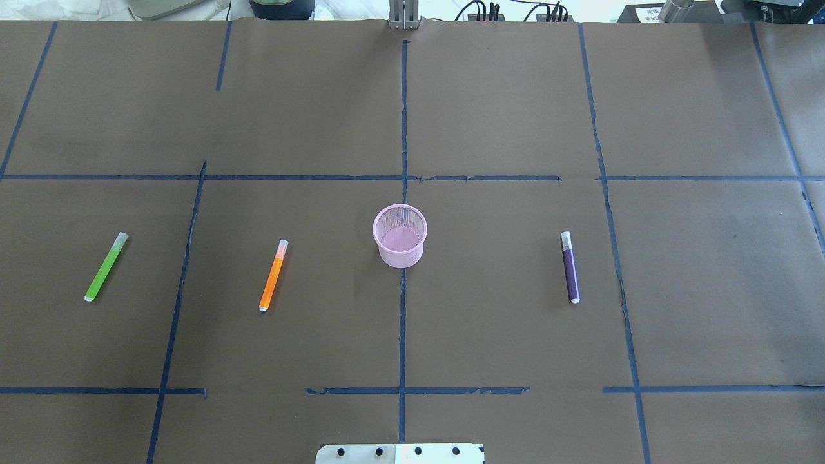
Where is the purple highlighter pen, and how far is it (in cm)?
(571, 274), 82.4 cm
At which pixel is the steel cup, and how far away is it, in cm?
(670, 12), 107.7 cm
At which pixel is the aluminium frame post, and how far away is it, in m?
(403, 14), 0.990 m
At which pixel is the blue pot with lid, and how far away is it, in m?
(272, 9), 1.099 m
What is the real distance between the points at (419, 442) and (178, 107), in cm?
81.5
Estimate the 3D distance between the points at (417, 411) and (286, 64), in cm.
76.6
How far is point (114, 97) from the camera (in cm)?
96.1
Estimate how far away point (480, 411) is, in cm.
74.6
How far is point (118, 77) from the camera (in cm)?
97.7
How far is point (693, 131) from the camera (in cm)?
94.1
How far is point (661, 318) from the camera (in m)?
0.802
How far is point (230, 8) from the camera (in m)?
1.187
